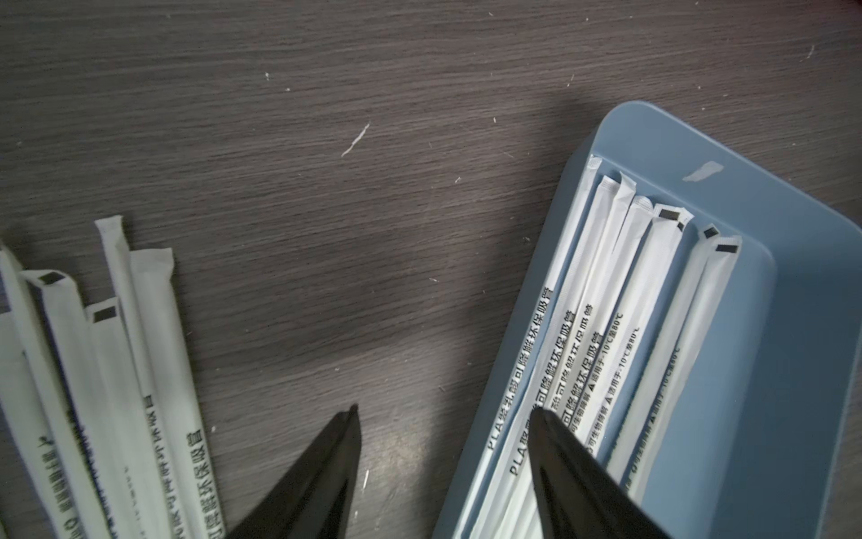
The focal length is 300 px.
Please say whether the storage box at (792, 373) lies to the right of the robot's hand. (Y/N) Y
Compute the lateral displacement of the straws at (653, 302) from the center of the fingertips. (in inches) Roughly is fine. right 5 in
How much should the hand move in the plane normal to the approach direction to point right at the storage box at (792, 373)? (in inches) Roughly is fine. right 9 in / down 2 in
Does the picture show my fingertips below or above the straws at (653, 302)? below
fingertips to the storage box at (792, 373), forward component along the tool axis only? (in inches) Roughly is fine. 3 in
